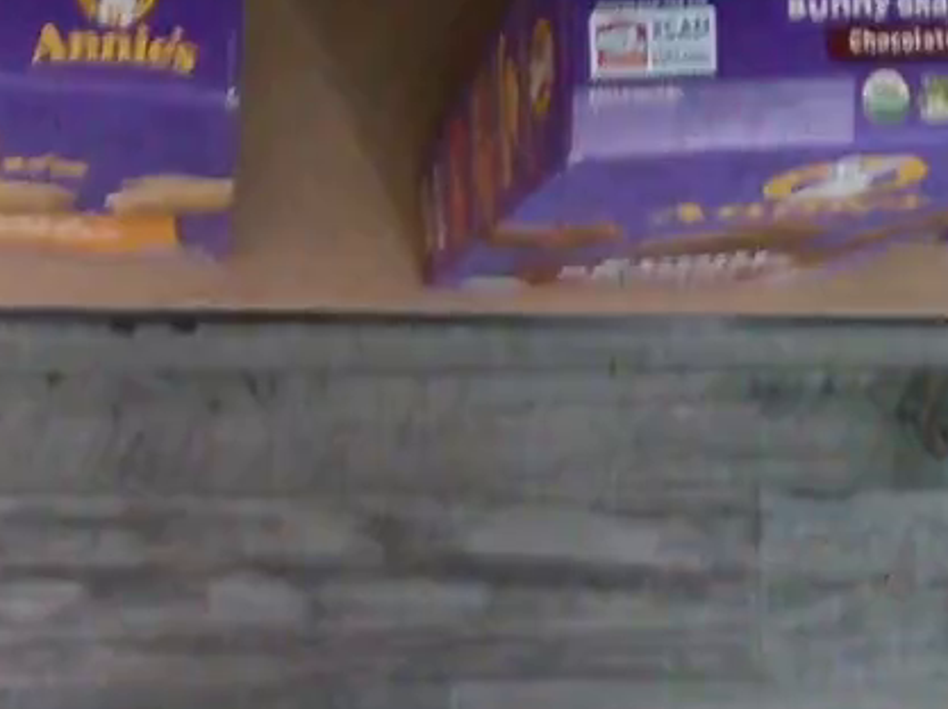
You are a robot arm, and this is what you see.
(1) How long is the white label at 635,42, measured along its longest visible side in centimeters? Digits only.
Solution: 2.5
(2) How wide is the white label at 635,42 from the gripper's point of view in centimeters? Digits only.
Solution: 1.4
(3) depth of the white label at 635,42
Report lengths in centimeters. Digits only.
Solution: 27.2
